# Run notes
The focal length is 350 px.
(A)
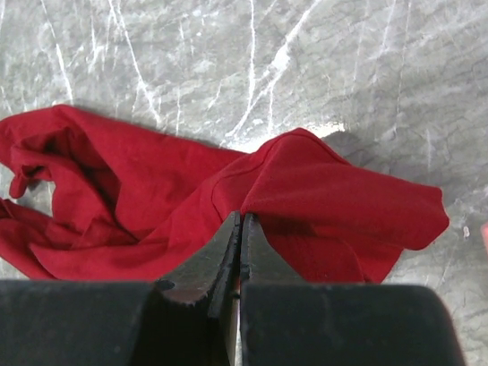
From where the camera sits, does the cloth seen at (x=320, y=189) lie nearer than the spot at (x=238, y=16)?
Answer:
yes
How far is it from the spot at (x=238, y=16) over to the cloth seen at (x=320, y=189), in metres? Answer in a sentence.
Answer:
From the spot at (x=238, y=16) to the cloth seen at (x=320, y=189) it is 0.199m.
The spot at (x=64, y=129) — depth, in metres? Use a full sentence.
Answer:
The distance from the camera to the spot at (x=64, y=129) comes out to 0.383m.
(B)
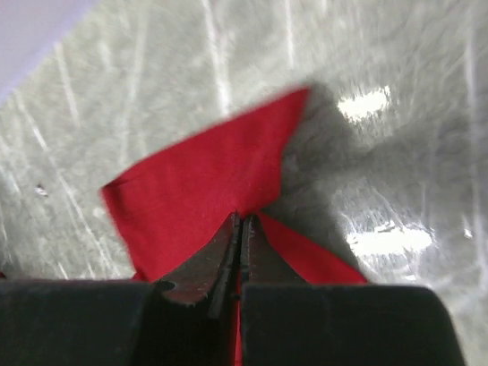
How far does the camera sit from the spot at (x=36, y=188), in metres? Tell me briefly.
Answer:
The spot at (x=36, y=188) is at a depth of 0.352m.
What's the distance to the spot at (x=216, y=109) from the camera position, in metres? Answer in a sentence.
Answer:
The spot at (x=216, y=109) has a depth from the camera of 0.190m.
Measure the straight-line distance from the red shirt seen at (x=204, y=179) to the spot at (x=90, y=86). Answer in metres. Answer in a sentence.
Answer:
From the red shirt seen at (x=204, y=179) to the spot at (x=90, y=86) it is 0.115m.
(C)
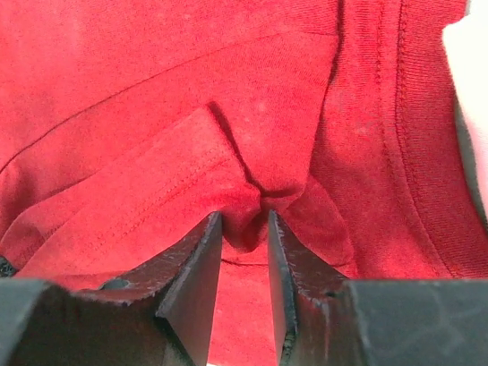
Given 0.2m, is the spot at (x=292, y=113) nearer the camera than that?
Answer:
yes
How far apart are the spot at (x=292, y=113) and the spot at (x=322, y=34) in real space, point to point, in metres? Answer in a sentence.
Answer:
The distance separating the spot at (x=292, y=113) and the spot at (x=322, y=34) is roughly 0.030m.
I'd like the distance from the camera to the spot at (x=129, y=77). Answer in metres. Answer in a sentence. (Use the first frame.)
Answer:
The range from the camera to the spot at (x=129, y=77) is 0.364m.
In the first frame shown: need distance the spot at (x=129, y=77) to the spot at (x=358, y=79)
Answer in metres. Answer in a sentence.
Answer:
The vector from the spot at (x=129, y=77) to the spot at (x=358, y=79) has a length of 0.232m.
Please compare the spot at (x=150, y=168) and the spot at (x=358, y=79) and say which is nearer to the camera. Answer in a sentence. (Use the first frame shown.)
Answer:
For the spot at (x=150, y=168) versus the spot at (x=358, y=79), closer to the camera is the spot at (x=358, y=79).
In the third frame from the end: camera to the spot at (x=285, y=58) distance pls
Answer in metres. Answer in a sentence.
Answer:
In camera coordinates, the spot at (x=285, y=58) has a depth of 0.278m.
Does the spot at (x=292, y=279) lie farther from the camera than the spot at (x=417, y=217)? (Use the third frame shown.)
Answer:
no
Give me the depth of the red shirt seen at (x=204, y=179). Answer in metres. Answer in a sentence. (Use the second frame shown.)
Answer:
The range from the camera to the red shirt seen at (x=204, y=179) is 0.208m.
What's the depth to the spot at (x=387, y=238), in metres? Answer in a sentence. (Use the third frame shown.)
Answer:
The estimated depth of the spot at (x=387, y=238) from the camera is 0.147m.
